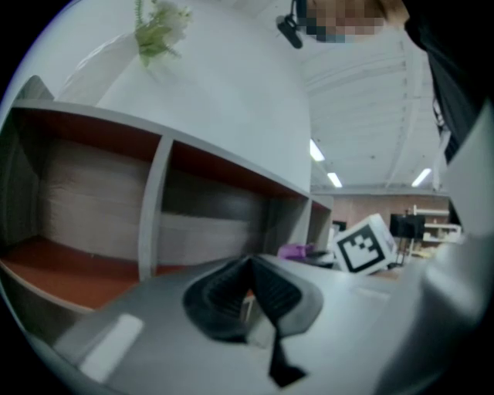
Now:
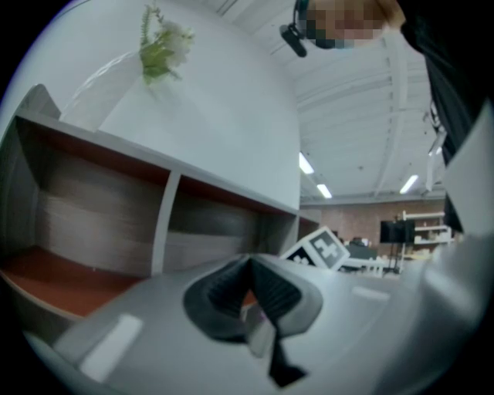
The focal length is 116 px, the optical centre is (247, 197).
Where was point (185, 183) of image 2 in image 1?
[181, 153]
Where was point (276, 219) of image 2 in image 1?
[286, 203]
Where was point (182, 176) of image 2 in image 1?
[175, 141]
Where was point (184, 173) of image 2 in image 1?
[178, 139]
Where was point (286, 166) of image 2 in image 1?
[296, 148]
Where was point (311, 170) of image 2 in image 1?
[321, 158]
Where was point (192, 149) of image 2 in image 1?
[193, 126]
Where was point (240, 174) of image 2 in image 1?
[246, 154]
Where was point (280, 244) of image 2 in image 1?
[290, 231]
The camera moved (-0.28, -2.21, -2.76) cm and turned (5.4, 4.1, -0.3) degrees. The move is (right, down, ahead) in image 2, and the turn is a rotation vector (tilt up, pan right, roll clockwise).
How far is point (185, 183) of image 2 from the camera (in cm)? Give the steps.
In image 1: (181, 153)
Lens distortion: too large to triangulate
Estimated depth ≈ 16.3 cm
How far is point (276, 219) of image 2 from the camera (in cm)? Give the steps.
In image 1: (286, 203)
Lens distortion: small
Without the rotation = (286, 203) rotated by (-5.4, -4.1, 0.3) degrees = (277, 214)
Shift in y = 214 - 219 = -5 px, too small to triangulate
Estimated depth ≈ 36.1 cm
